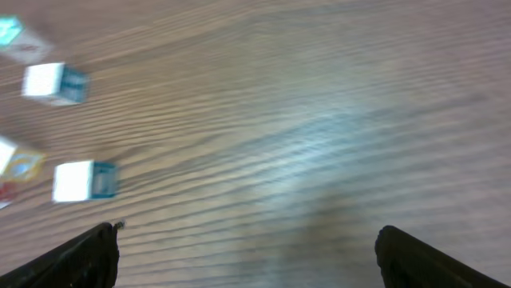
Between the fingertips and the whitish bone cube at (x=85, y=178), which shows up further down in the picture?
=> The fingertips are further down in the picture.
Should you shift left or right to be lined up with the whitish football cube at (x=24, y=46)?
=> Confirmed: left.
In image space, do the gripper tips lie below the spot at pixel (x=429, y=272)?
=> No.
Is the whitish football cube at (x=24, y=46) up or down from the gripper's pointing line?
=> Go up.
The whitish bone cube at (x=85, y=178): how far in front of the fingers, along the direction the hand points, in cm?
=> The whitish bone cube at (x=85, y=178): 10 centimeters.
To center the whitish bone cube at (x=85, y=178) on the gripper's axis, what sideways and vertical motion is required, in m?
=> It's 0.13 meters to the left and 0.04 meters down in the gripper's frame.
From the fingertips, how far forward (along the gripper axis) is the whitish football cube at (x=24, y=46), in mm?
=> 195 millimeters from the fingertips.
